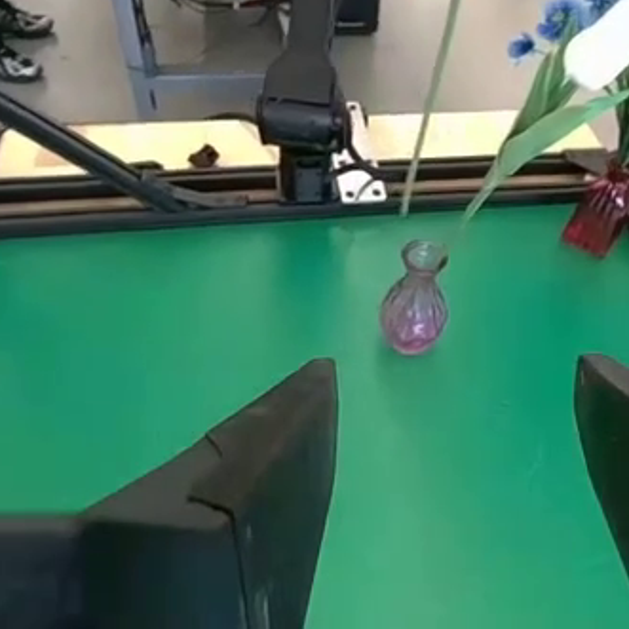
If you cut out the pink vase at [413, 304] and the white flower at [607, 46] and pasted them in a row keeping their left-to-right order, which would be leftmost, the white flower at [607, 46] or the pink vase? the pink vase
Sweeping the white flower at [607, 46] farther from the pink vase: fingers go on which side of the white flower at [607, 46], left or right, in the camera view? left
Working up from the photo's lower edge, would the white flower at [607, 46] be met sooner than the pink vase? no
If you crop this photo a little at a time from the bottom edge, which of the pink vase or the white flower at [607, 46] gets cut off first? the pink vase
